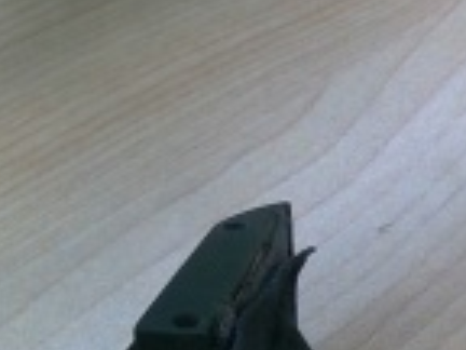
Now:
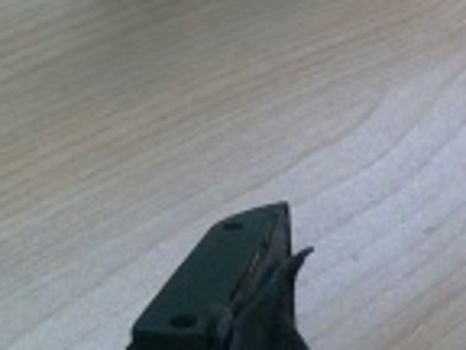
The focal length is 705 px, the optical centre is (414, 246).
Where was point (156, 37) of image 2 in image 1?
[75, 33]
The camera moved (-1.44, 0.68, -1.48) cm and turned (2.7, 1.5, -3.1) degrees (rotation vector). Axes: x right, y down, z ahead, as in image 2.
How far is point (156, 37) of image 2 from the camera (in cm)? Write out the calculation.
In image 1: (75, 33)
Lens distortion: small
Corrected for the turn = (75, 33) rotated by (-2.7, -1.5, 3.1) degrees = (68, 48)
Shift in x = 68 - 156 = -88 px
Pixels from centre = 68 - 414 = -346 px
Depth = (focal length * move right - pixels from centre * move ahead) / shift = (705 * (-1.44) - (-346) * (-1.48)) / (-88) = (-1015.2 - 512.08) / (-88) = -1527.28 / (-88) = 17.4 cm
